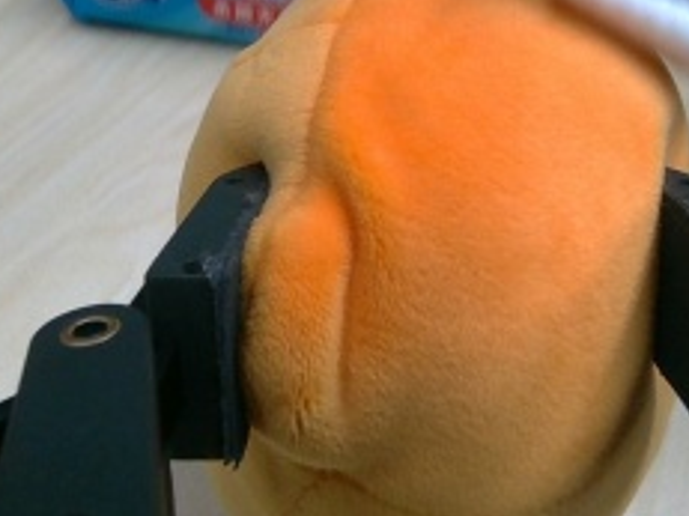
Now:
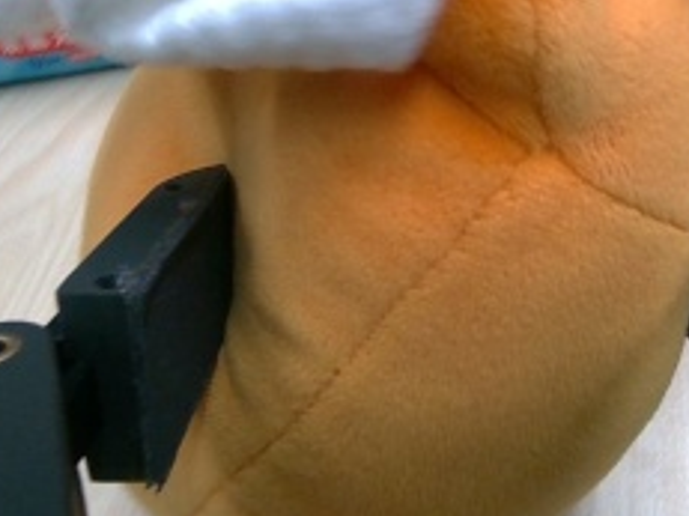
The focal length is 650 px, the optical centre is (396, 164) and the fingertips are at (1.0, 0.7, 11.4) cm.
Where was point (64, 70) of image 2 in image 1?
[247, 40]
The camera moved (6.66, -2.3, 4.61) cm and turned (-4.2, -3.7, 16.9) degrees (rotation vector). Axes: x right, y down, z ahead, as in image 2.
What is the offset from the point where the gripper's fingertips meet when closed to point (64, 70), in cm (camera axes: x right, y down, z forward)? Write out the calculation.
Same point in image 1: (247, 40)
Lens distortion: small
Corrected for the turn = (247, 40) rotated by (4.2, 3.7, -16.9) degrees = (252, 36)
Shift in x = 252 - 64 = 188 px
Pixels from centre = 252 - 396 = -144 px
Depth = (focal length · move right - pixels from centre · move ahead) / shift = (650 · 6.66 - (-144) · 4.61) / 188 = (4329 - (-663.84)) / 188 = 4992.84 / 188 = 26.6 cm
Right of the camera ≈ -13.8 cm
Down from the camera ≈ -3.9 cm
From the fingertips = (right, down, depth) - fingertips = (-13.8, -3.9, 26.6) - (1.0, 0.7, 11.4) = (-14.8, -4.6, 15.2) cm
If I closed now, would that point be between the fingertips? no
